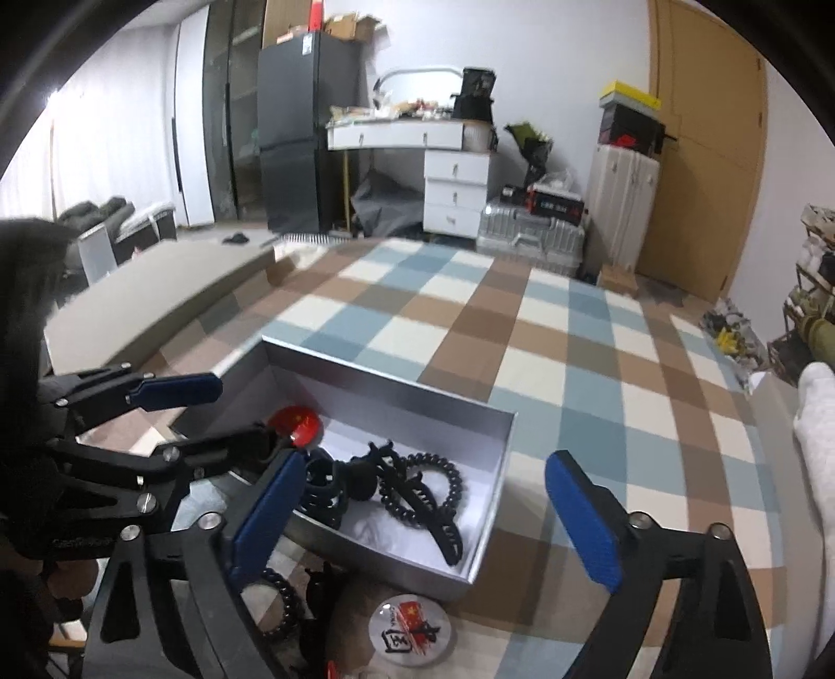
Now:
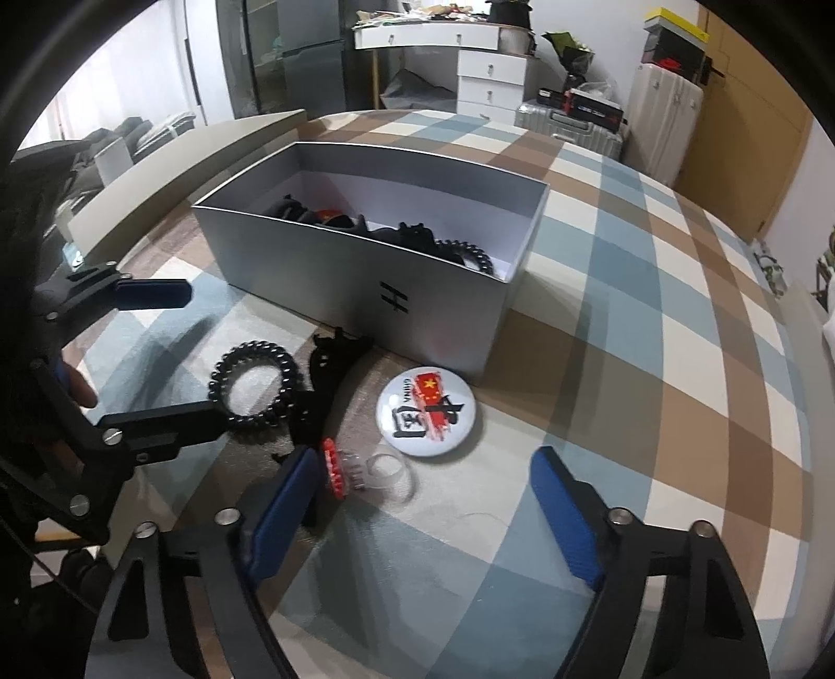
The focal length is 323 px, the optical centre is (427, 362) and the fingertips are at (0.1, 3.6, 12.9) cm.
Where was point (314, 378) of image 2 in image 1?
[311, 606]
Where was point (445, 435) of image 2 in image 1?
[427, 651]
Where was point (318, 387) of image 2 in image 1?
[317, 616]
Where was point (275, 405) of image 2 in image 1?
[282, 626]
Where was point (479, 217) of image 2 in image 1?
[450, 435]
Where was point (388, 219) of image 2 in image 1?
[357, 432]
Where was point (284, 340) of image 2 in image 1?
[277, 561]
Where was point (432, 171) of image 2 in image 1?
[401, 392]
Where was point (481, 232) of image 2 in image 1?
[451, 447]
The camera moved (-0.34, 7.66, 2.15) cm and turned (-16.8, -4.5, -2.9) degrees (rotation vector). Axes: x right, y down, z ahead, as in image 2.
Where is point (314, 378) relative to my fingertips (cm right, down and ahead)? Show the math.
In image 1: (311, 606)
Lens distortion: too large to triangulate
Depth by eye ≈ 14.1 cm
Right of the camera ≈ -5.2 cm
Down from the camera ≈ 0.7 cm
Offset = (right, down, depth) − fingertips = (-5.2, 0.7, 14.1) − (0.1, 3.6, 12.9) = (-5.3, -2.9, 1.2) cm
Between the fingers? no
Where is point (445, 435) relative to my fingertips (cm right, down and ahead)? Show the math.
In image 1: (427, 651)
Lens distortion: too large to triangulate
Depth by eye ≈ 12.9 cm
Right of the camera = (x − centre x) × depth / focal length = (445 − 427) × 12.9 / 323 = 0.7 cm
Down from the camera = (y − centre y) × depth / focal length = (435 − 362) × 12.9 / 323 = 2.9 cm
Offset = (right, down, depth) − fingertips = (0.7, 2.9, 12.9) − (0.1, 3.6, 12.9) = (0.6, -0.7, 0.0) cm
Between the fingers? yes
